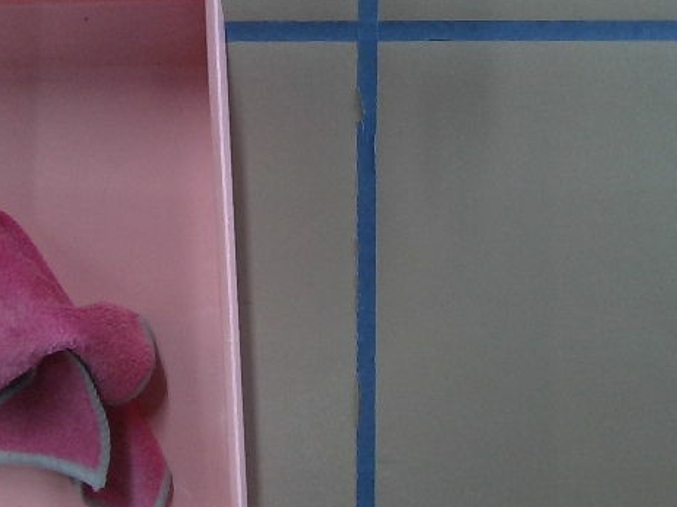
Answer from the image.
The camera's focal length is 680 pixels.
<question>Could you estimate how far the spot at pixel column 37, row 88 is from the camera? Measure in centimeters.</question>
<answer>The depth is 34 centimeters.</answer>
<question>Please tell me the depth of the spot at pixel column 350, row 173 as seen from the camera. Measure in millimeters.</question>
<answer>350 millimeters, roughly.</answer>
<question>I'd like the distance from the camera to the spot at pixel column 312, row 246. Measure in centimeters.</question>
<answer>Depth: 35 centimeters.</answer>
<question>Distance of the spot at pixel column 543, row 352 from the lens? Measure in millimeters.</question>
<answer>I'd estimate 365 millimeters.</answer>
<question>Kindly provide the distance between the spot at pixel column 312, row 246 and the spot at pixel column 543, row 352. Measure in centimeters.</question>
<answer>Approximately 14 centimeters.</answer>
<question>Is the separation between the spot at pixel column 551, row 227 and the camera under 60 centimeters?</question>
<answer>Yes</answer>
